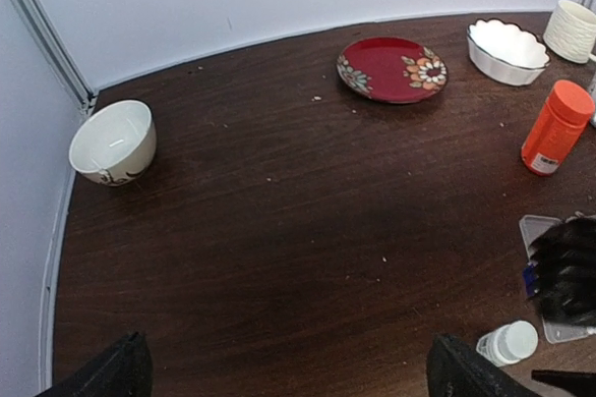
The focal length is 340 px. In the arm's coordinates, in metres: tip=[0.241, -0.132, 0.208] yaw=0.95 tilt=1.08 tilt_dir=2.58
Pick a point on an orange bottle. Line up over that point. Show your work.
Orange bottle: pixel (568, 109)
Going straight down, the gripper lands at: (315, 389)
Error right in the image ~ 0.267 m
Error up in the image ~ 0.199 m
Image right, in the arm's axes = (cos(yaw), sin(yaw)) = (cos(0.95), sin(0.95)) = (0.582, 0.813)
Image up, in the arm's axes = (-sin(yaw), cos(yaw)) = (-0.813, 0.582)
Move = error right * image right + error up * image up = 0.267 * (0.582, 0.813) + 0.199 * (-0.813, 0.582) = (-0.006, 0.333) m
New position = tip + move = (0.241, -0.132) + (-0.006, 0.333) = (0.235, 0.201) m
Length of the move = sqrt((-0.006)**2 + 0.333**2) = 0.333 m
Lined up to begin with (within 0.02 m)? 0.333 >= 0.02, so no
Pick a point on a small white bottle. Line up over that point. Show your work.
Small white bottle: pixel (512, 343)
Going straight down, the gripper lands at: (315, 389)
Error right in the image ~ 0.149 m
Error up in the image ~ 0.010 m
Image right, in the arm's axes = (cos(yaw), sin(yaw)) = (cos(0.95), sin(0.95)) = (0.582, 0.813)
Image up, in the arm's axes = (-sin(yaw), cos(yaw)) = (-0.813, 0.582)
Move = error right * image right + error up * image up = 0.149 * (0.582, 0.813) + 0.010 * (-0.813, 0.582) = (0.079, 0.127) m
New position = tip + move = (0.241, -0.132) + (0.079, 0.127) = (0.320, -0.005) m
Length of the move = sqrt(0.079**2 + 0.127**2) = 0.150 m
Lined up to begin with (within 0.02 m)? 0.150 >= 0.02, so no
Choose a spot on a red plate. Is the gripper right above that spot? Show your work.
Red plate: pixel (394, 70)
Going straight down, the gripper lands at: (315, 389)
Error right in the image ~ 0.130 m
Error up in the image ~ 0.388 m
Image right, in the arm's axes = (cos(yaw), sin(yaw)) = (cos(0.95), sin(0.95)) = (0.582, 0.813)
Image up, in the arm's axes = (-sin(yaw), cos(yaw)) = (-0.813, 0.582)
Move = error right * image right + error up * image up = 0.130 * (0.582, 0.813) + 0.388 * (-0.813, 0.582) = (-0.240, 0.332) m
New position = tip + move = (0.241, -0.132) + (-0.240, 0.332) = (0.001, 0.200) m
Length of the move = sqrt((-0.240)**2 + 0.332**2) = 0.410 m
Lined up (within 0.02 m)? 0.410 >= 0.02, so no
